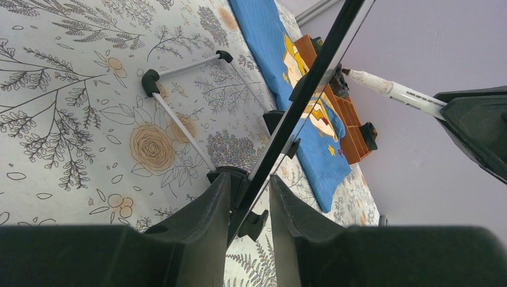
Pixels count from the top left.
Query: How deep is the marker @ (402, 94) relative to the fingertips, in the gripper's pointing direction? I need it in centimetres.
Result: 4.7 cm
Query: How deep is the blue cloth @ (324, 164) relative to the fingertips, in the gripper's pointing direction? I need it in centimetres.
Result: 20.4 cm
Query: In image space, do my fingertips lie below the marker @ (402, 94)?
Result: yes
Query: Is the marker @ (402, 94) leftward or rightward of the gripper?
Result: right
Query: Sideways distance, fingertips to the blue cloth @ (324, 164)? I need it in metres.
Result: right by 0.134 m
